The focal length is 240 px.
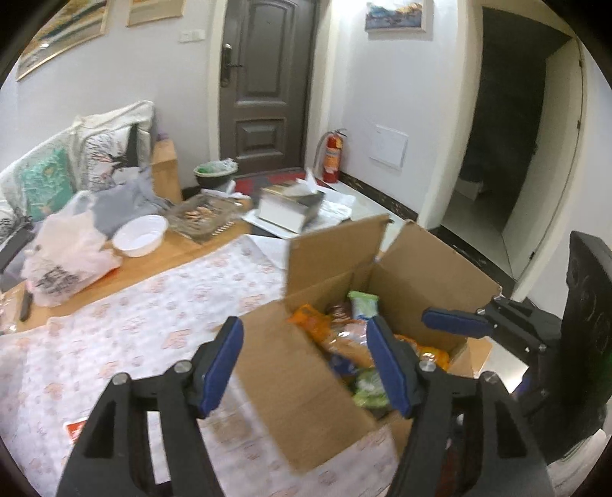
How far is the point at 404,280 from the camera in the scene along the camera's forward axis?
0.267 metres

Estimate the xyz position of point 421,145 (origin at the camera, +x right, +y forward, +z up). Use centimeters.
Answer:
(80.3, 133.7, 78.2)

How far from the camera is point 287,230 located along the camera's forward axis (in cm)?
46.3

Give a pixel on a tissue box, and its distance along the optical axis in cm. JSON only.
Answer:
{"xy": [291, 208], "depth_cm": 44.4}

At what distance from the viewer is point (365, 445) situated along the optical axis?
0.206 m

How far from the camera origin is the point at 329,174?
6.735ft

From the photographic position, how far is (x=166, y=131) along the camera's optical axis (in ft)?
4.048

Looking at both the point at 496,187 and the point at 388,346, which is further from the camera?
the point at 496,187

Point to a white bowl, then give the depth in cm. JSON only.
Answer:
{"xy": [140, 235], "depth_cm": 44.6}

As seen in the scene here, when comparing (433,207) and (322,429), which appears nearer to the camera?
(322,429)

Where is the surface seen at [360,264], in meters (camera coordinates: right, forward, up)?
(0.066, 0.277, -0.007)

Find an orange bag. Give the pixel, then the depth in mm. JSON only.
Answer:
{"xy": [312, 321], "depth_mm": 227}

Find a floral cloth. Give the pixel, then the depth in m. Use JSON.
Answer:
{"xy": [115, 344], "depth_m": 0.262}

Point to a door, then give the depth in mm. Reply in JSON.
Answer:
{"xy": [268, 84], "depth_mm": 1602}

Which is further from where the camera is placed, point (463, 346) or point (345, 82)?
point (345, 82)

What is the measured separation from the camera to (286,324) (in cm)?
20.9

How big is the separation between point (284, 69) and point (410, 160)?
1357 mm

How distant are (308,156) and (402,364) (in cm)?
236.4

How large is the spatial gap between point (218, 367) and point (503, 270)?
1934mm

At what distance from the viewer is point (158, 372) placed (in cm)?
25.0

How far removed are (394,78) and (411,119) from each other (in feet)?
1.174

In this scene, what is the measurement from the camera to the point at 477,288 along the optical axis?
0.211 metres

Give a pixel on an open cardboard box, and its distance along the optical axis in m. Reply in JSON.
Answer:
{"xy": [428, 264], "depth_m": 0.252}
